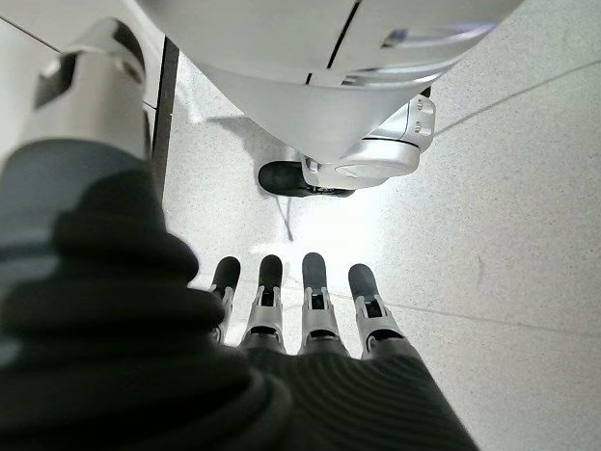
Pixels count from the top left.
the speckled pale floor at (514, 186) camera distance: 637 mm
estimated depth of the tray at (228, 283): Not in the image
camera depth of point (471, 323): 651 mm
